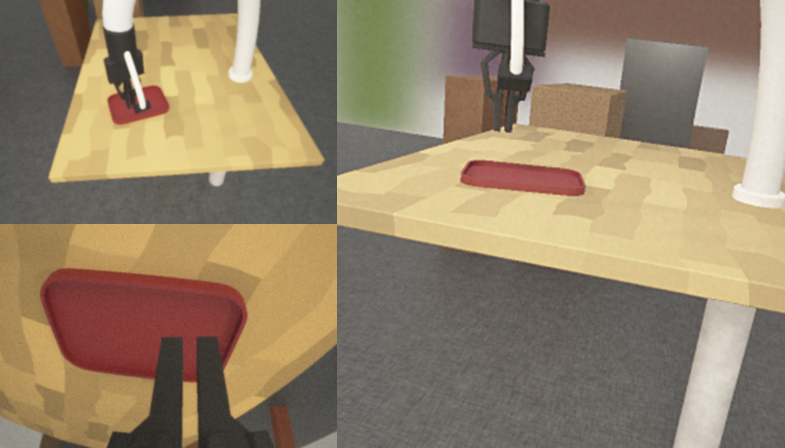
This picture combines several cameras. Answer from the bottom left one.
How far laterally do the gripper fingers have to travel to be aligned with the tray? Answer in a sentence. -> The lateral offset of the tray from the gripper fingertips is 5.0 cm to the left.
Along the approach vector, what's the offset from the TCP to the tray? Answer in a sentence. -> The approach depth from the fingertips to the tray is about 9.0 cm.
